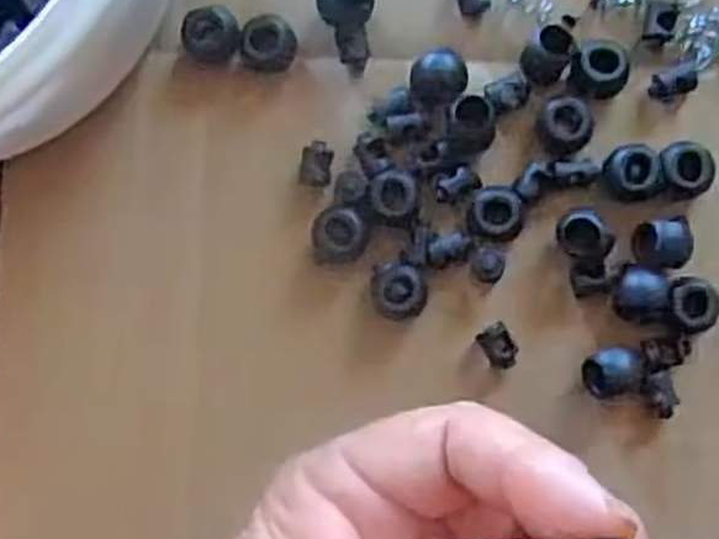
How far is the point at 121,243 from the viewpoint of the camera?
0.28m

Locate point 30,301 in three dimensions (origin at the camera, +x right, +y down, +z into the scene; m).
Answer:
(-0.094, 0.009, 0.280)

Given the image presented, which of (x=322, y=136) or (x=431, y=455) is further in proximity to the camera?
(x=322, y=136)

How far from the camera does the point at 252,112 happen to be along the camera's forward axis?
10.82 inches

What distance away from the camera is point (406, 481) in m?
0.20

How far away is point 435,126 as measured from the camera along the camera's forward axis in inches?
10.58

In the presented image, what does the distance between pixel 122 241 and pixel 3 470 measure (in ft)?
0.24

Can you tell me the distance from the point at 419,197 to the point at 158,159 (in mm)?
75

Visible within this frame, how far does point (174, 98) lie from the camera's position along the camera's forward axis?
0.909 ft

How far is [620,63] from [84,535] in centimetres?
19.9

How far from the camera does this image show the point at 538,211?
0.879ft

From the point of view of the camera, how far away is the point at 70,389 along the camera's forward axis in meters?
0.28

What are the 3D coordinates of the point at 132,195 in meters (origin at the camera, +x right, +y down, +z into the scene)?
(-0.064, -0.021, 0.279)

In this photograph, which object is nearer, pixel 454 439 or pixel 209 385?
pixel 454 439

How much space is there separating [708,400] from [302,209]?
124 mm

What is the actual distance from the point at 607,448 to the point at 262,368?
99 millimetres

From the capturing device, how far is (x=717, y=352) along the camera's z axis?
0.26 meters

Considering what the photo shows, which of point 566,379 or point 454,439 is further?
point 566,379

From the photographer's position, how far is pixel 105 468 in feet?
0.91

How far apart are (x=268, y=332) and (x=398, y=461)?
0.08 m

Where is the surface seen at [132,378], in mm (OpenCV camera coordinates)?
(-65, 31, 278)
